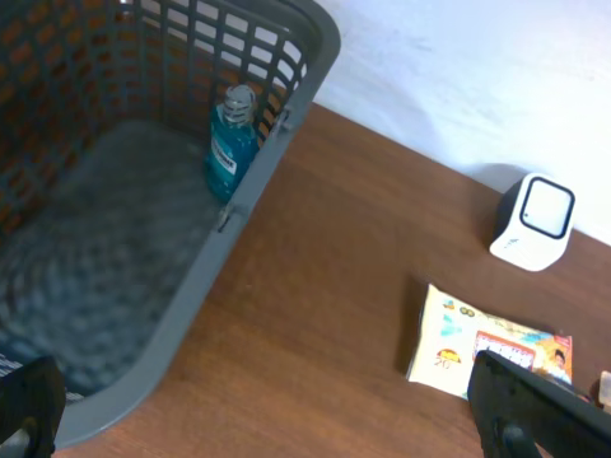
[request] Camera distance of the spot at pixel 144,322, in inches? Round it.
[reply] 18 inches
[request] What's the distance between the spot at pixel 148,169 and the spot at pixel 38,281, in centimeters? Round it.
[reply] 20 centimeters
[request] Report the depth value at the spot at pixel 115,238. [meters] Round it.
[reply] 0.50 meters
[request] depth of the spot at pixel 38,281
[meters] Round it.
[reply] 0.45 meters
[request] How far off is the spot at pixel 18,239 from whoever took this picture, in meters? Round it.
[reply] 0.46 meters
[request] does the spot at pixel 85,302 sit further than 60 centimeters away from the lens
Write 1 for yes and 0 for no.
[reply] 0
